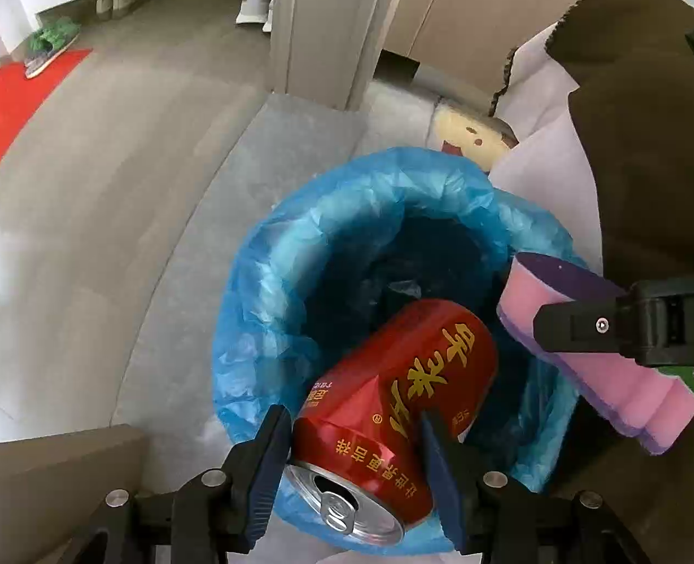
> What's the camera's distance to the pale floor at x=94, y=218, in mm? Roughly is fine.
About 434mm.
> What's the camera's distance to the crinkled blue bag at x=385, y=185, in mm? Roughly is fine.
About 194mm.
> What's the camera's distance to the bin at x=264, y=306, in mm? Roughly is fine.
About 161mm.
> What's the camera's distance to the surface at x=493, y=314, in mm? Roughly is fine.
About 247mm.
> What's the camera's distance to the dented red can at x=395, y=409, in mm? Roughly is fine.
About 106mm.
